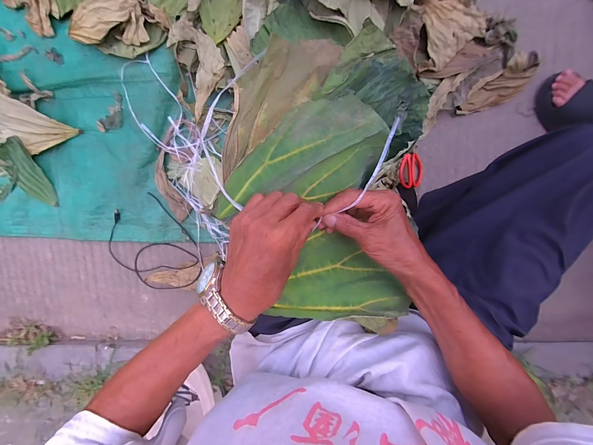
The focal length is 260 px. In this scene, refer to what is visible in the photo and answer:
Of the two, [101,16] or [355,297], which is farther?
[101,16]

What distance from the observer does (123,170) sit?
27.74 inches

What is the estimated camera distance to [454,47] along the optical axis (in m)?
0.620

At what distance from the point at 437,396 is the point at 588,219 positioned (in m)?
0.273

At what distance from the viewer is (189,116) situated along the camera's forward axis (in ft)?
2.278

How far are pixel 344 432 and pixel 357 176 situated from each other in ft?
0.811

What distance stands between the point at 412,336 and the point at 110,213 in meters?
0.807

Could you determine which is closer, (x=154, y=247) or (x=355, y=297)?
(x=355, y=297)

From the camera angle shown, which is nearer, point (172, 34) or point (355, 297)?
point (355, 297)

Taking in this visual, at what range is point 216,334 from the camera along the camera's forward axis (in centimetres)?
23.8

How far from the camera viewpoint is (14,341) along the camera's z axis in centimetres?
79.0

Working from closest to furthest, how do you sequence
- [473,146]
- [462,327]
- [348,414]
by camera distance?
[348,414] → [462,327] → [473,146]

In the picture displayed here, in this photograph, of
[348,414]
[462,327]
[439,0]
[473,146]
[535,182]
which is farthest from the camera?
[473,146]

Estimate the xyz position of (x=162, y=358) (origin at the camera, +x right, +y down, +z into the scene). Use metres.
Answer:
(-0.127, 0.128, 0.246)

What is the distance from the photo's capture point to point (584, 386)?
669 millimetres

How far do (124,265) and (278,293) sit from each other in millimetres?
712

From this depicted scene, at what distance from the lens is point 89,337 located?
79.7 centimetres

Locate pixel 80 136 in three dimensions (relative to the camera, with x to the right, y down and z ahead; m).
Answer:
(-0.586, -0.233, 0.707)

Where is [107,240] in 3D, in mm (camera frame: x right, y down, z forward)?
(-540, 52, 745)

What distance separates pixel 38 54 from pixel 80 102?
0.168 meters

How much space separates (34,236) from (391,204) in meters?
0.984

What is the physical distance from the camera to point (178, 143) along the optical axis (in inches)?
27.17

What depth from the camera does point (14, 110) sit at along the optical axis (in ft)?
2.095
